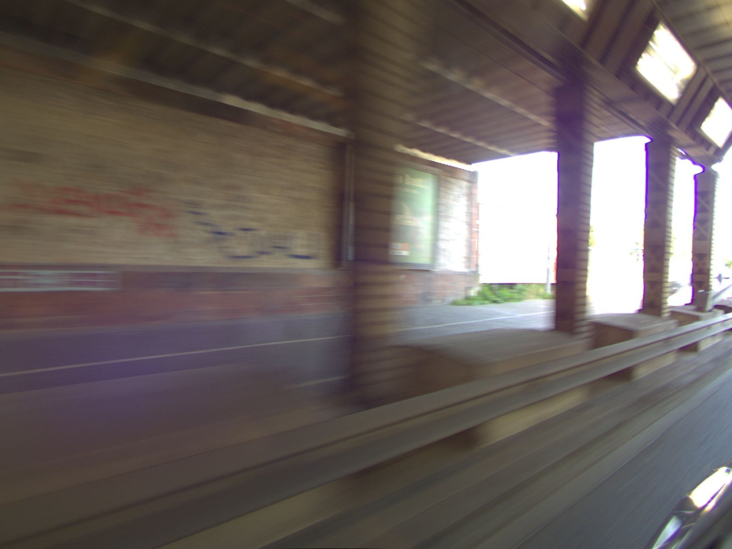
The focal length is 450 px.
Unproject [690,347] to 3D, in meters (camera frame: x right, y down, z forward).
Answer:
(5.65, 1.22, 8.38)

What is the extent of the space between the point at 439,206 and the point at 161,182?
801cm

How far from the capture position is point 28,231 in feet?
22.0

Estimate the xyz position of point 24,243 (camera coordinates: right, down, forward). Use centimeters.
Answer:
(-527, -45, 665)

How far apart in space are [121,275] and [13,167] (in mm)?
2198

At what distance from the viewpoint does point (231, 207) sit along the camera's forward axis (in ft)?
29.7

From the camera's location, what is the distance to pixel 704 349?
8.15 m

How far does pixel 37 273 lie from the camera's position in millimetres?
6674

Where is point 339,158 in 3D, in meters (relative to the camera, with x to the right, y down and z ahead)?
(-0.19, -0.80, 3.24)

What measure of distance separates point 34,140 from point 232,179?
3378 millimetres

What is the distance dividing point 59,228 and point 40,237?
31 cm

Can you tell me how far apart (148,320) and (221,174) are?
3042mm

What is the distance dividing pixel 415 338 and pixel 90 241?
571 centimetres

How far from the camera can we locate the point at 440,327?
362 inches

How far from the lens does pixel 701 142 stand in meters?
9.21

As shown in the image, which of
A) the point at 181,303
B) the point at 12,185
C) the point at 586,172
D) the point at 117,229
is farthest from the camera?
the point at 181,303

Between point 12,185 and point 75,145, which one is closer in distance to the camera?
point 12,185

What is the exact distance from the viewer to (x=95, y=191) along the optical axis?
287 inches

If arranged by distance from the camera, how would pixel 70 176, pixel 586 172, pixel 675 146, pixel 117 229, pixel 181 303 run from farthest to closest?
pixel 675 146
pixel 181 303
pixel 117 229
pixel 70 176
pixel 586 172

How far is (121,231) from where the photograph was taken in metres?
7.64

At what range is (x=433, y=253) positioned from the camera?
1346 centimetres

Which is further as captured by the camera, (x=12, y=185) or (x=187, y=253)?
(x=187, y=253)
